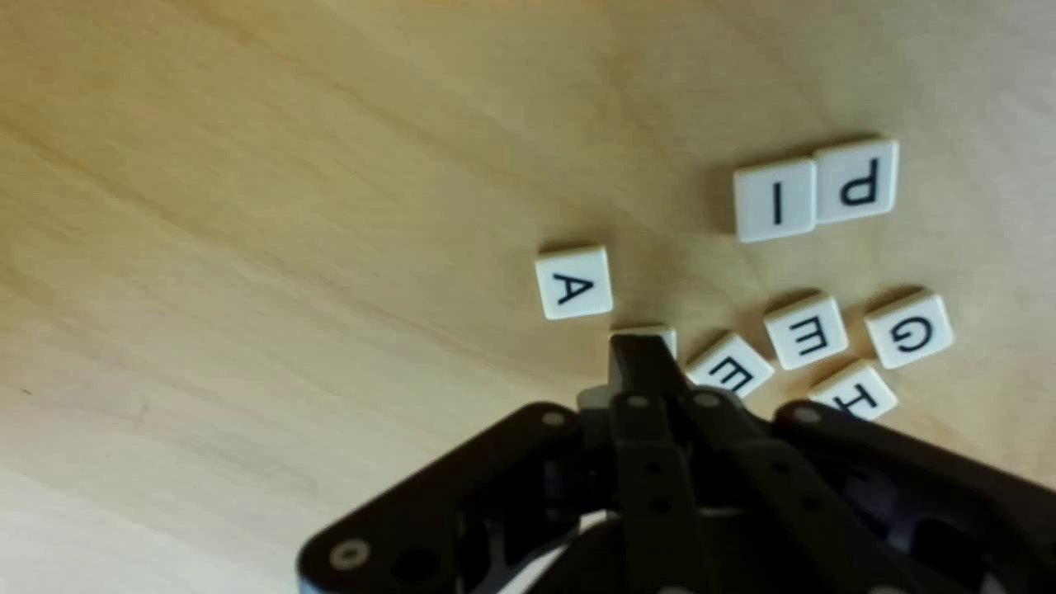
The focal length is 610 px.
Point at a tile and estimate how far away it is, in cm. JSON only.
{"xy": [860, 163], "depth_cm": 14.4}
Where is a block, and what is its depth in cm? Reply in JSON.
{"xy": [911, 332], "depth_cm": 16.5}
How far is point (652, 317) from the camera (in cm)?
17.1
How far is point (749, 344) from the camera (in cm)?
17.4
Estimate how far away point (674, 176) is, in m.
0.151
